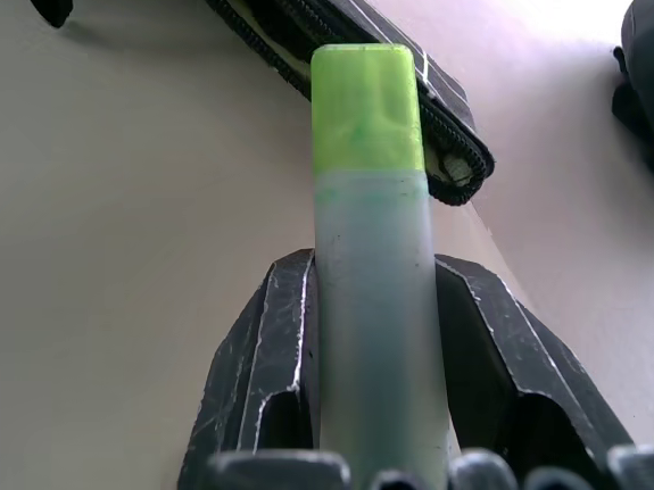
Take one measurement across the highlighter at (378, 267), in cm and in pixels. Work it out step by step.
Physical size ≈ 2.2 cm
Edge pixels: (316, 269), (433, 266)
Apparent size = sqrt((433 - 316)^2 + (269 - 266)^2) = 117 px
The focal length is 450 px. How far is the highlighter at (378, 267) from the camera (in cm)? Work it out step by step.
Distance from the camera = focal length * physical size / apparent size = 450 * 2.2 / 117 = 8.5 cm
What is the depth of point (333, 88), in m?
0.093
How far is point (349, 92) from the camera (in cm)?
9.3
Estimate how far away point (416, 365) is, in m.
0.078
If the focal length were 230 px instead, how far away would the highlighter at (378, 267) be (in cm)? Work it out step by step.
Distance from the camera = focal length * physical size / apparent size = 230 * 2.2 / 117 = 4.3 cm
